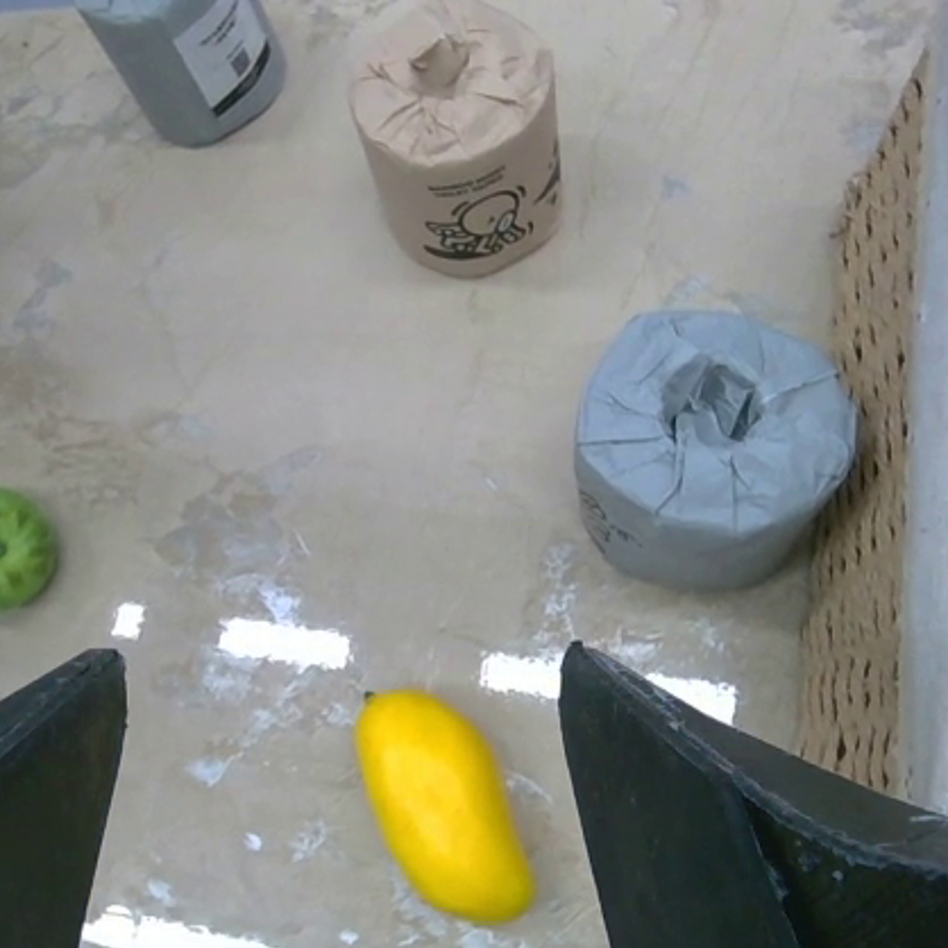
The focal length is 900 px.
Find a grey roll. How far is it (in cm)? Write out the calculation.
Location: (715, 443)
Edge pixels: (577, 418), (841, 484)
Apparent size = sqrt((841 - 577)^2 + (484 - 418)^2) = 272 px
True size: about 10.8 cm
Depth = focal length * true size / apparent size = 900 * 10.8 / 272 = 35.7 cm
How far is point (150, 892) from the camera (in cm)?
48.7
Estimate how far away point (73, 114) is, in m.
0.669
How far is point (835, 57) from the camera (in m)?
0.530
